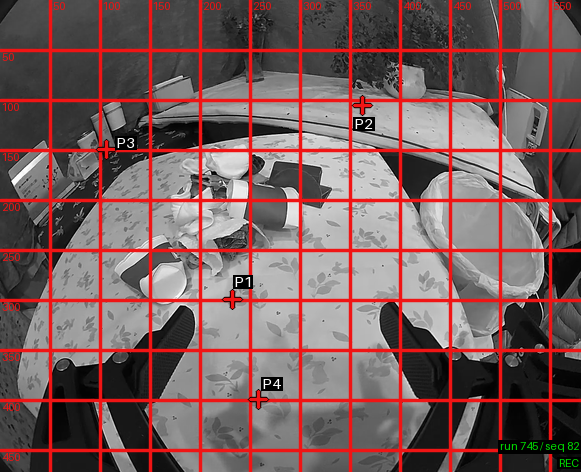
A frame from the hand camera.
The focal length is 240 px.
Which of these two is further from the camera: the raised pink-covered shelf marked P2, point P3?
point P3

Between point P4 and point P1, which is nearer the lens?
point P4

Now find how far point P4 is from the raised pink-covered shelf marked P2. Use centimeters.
72.4 cm

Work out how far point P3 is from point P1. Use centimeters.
94.4 cm

